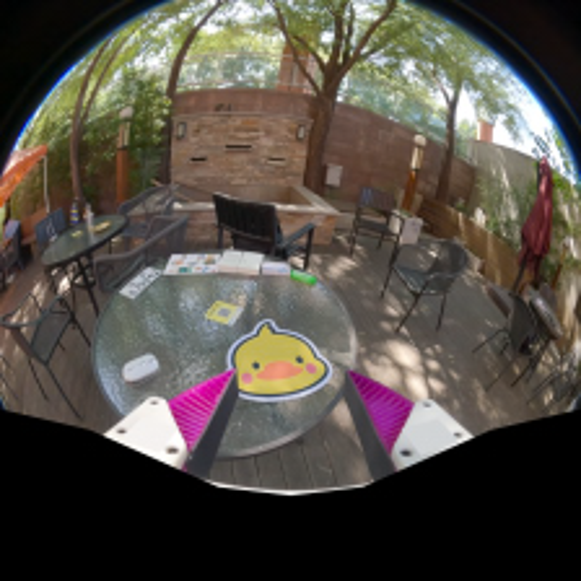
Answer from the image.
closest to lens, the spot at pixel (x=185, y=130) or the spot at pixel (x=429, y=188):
The spot at pixel (x=185, y=130)
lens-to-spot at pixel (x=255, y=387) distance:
44 cm
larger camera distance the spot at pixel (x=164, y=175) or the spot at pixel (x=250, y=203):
The spot at pixel (x=164, y=175)
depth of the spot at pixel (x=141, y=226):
182 cm
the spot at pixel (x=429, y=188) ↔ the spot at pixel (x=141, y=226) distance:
637 cm
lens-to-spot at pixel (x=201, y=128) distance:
303 cm
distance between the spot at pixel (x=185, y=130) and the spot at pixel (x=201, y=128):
30 cm
